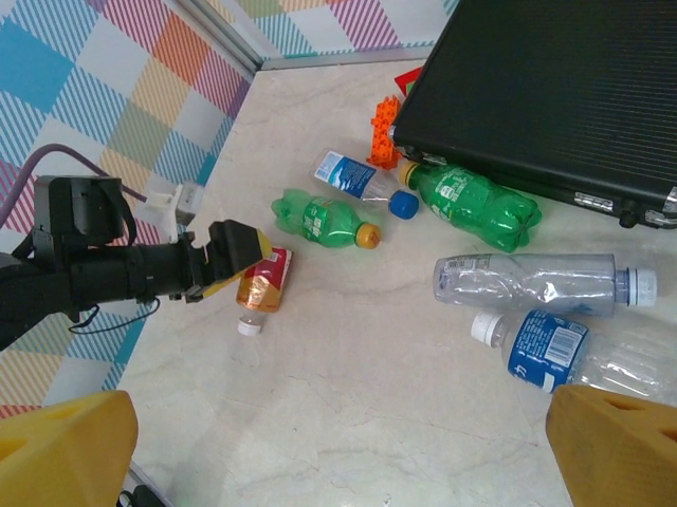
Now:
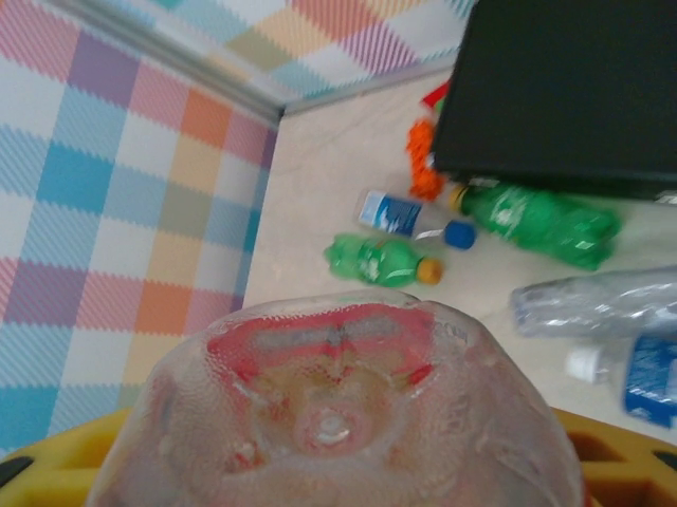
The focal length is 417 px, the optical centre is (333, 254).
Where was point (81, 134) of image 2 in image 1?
[44, 22]
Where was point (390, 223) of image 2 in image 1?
[343, 183]
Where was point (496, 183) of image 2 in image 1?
[444, 163]
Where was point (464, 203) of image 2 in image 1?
[413, 176]
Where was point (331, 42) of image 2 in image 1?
[324, 4]
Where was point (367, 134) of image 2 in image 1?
[338, 102]
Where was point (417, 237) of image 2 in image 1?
[364, 200]
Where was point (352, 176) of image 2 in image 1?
[316, 138]
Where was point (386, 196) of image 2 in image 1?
[344, 158]
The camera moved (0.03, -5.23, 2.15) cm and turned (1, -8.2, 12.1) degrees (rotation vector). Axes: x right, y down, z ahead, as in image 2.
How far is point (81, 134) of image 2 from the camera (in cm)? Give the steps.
In image 1: (44, 22)
Lens distortion: small
Corrected for the turn = (44, 22) rotated by (-1, 8.2, -12.1) degrees = (90, 104)
Disparity in y = 104 − 134 = -30 px
Pixels from centre = 104 − 254 = -150 px
Depth = (focal length × move down − pixels from centre × move ahead) / disparity = (417 × (-5.23) − (-150) × 2.15) / (-30) = (-2180.91 − (-322.5)) / (-30) = -1858.41 / (-30) = 61.9 cm
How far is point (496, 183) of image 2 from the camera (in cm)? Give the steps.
In image 1: (444, 163)
Lens distortion: small
Corrected for the turn = (444, 163) rotated by (-1, 8.2, -12.1) degrees = (488, 138)
Disparity in y = 138 − 183 = -45 px
Pixels from centre = 138 − 254 = -116 px
Depth = (focal length × move down − pixels from centre × move ahead) / disparity = (417 × (-5.23) − (-116) × 2.15) / (-45) = (-2180.91 − (-249.4)) / (-45) = -1931.51 / (-45) = 42.9 cm
